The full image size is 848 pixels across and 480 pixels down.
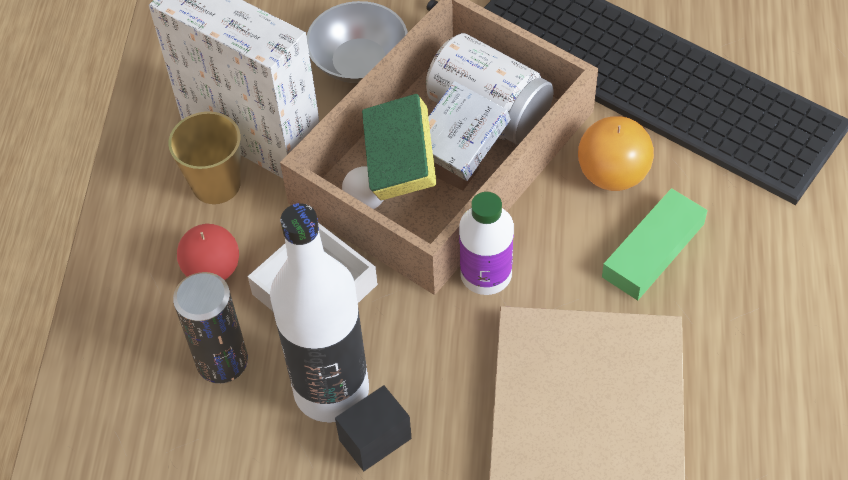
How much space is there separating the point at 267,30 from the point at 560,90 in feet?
1.171

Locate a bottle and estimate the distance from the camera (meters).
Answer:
(318,321), 1.213 meters

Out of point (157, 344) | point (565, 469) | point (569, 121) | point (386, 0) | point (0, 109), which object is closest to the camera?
point (565, 469)

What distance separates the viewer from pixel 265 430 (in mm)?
1369

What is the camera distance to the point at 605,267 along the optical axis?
1434mm

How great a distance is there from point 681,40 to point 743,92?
10.2cm

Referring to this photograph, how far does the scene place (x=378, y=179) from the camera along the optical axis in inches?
56.52

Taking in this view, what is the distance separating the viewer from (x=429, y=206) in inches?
59.33

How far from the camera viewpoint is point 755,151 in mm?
1516

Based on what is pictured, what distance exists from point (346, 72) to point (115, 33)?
1.200 m

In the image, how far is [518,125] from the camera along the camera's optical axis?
149.5 cm

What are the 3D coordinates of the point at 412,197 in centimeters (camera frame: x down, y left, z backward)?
(-4.6, 1.3, -151.4)

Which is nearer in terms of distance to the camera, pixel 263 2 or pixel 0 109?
pixel 263 2

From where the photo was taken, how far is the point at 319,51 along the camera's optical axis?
63.61 inches

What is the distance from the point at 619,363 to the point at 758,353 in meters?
0.146

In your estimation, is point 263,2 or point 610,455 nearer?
point 610,455

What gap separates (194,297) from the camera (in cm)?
129.9

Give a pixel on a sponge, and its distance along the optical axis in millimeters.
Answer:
(398, 147), 1443 millimeters

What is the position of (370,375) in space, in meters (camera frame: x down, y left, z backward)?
(0.136, 0.054, -1.399)
